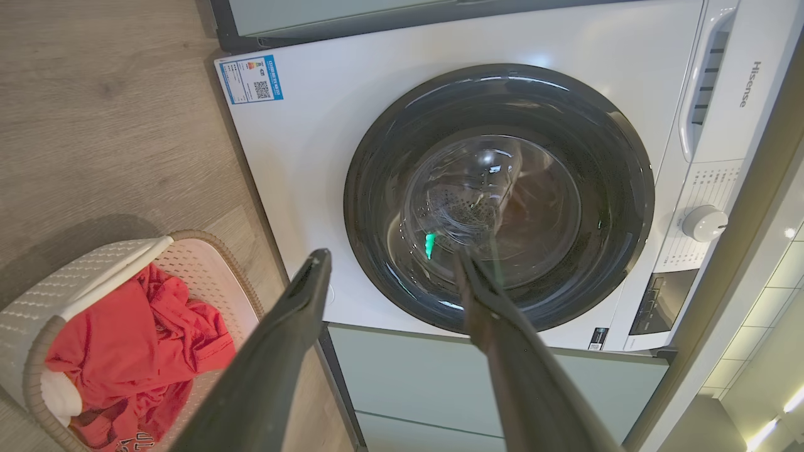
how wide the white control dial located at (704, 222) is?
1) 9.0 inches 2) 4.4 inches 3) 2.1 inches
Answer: 3
